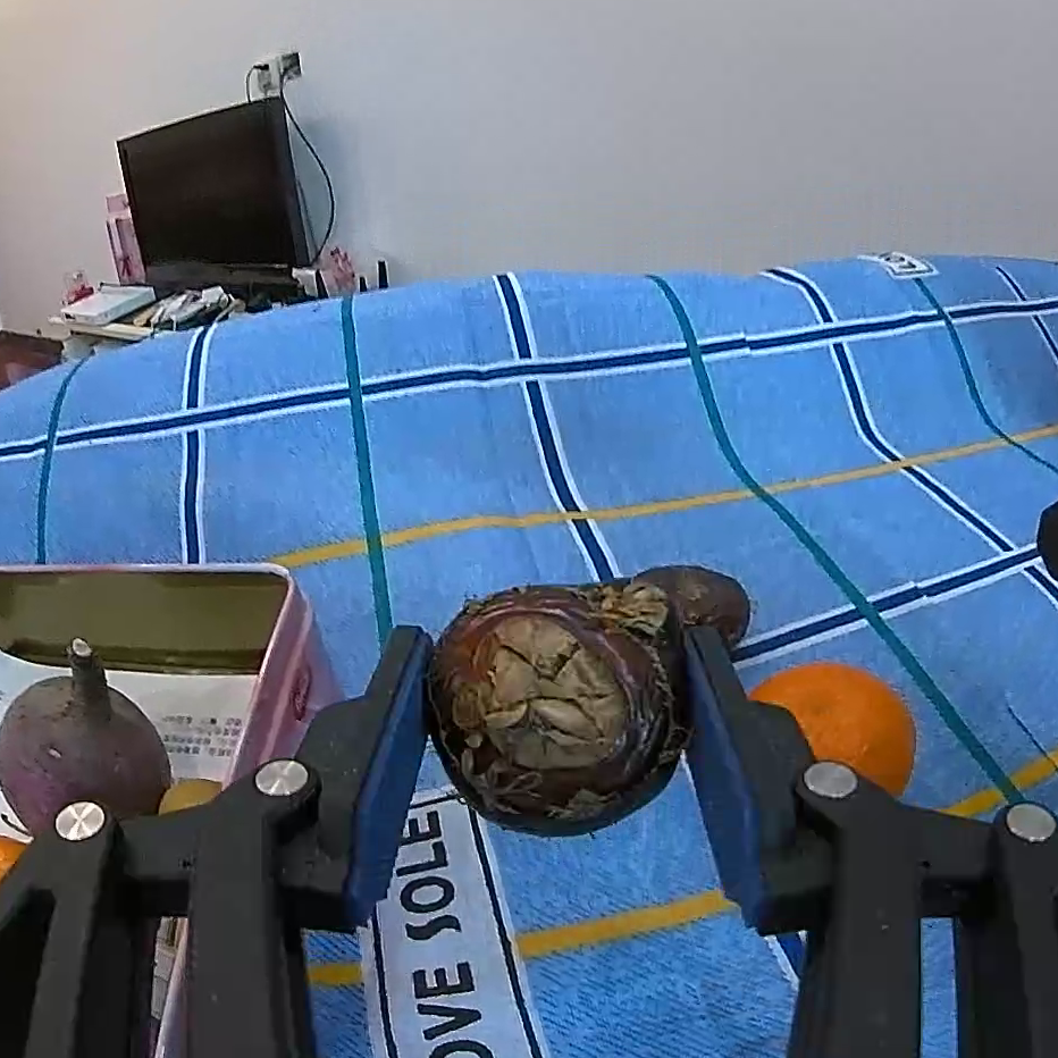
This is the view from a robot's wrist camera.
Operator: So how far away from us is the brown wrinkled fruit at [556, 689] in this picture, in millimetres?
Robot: about 97 millimetres
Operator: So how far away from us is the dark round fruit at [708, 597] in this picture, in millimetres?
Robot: about 200 millimetres
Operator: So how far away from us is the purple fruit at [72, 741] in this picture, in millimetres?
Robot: about 129 millimetres
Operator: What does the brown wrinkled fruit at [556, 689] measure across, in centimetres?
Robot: about 4.0 centimetres
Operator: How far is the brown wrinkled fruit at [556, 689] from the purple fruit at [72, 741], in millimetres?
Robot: about 125 millimetres
